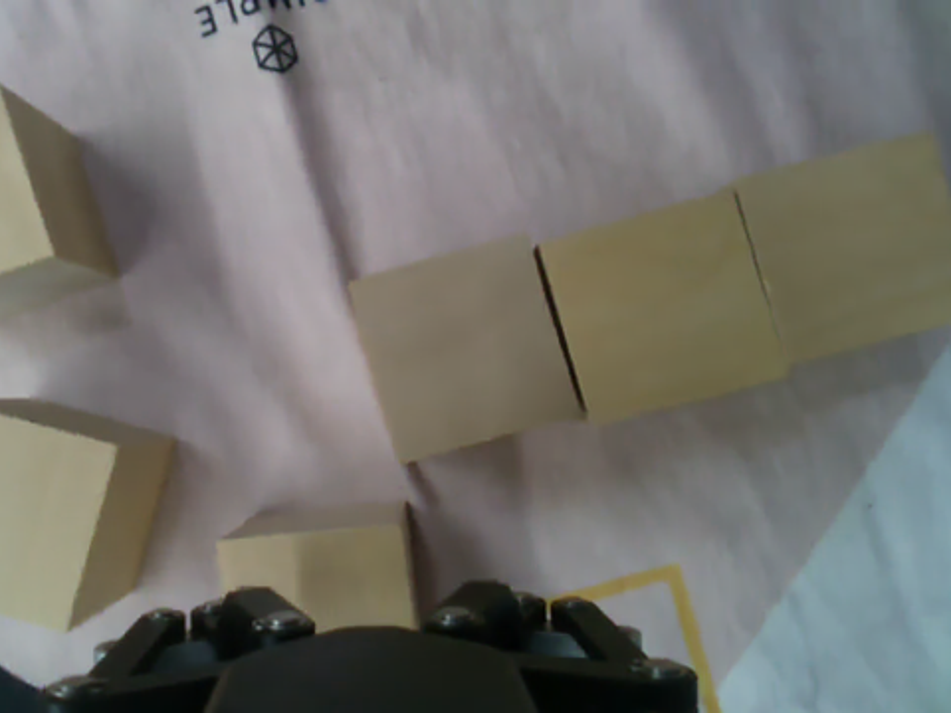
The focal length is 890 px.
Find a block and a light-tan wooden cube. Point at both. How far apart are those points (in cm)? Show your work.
Block: at (46, 476), depth ≈ 28.2 cm
Light-tan wooden cube: at (327, 555), depth ≈ 27.5 cm
Offset in the image plane ≈ 9.2 cm
Depth offset = 28.2 - 27.5 = 0.7 cm
Distance = sqrt(offset in the image plane^2 + depth offset^2) = sqrt(9.2^2 + 0.7^2) = 9.2 cm
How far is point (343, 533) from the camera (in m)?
0.275
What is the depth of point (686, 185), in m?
0.331
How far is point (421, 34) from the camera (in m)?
0.340
